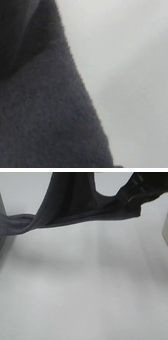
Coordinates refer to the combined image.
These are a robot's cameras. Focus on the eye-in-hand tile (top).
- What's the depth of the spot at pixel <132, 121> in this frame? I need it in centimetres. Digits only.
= 38.6
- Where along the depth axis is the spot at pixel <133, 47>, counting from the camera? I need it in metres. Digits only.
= 0.399
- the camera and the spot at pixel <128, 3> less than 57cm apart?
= yes
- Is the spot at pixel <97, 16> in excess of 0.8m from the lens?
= no
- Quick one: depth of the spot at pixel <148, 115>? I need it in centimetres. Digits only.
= 38.8
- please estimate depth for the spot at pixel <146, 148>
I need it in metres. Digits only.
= 0.382
